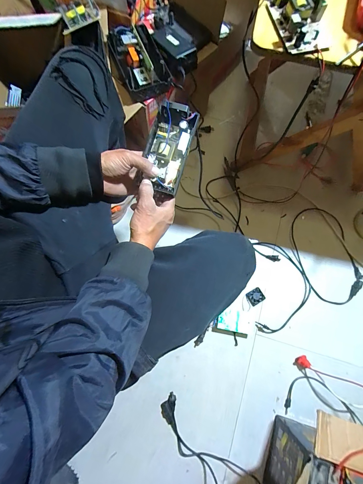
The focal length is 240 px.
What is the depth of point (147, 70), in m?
0.645
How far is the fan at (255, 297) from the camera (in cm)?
85.6
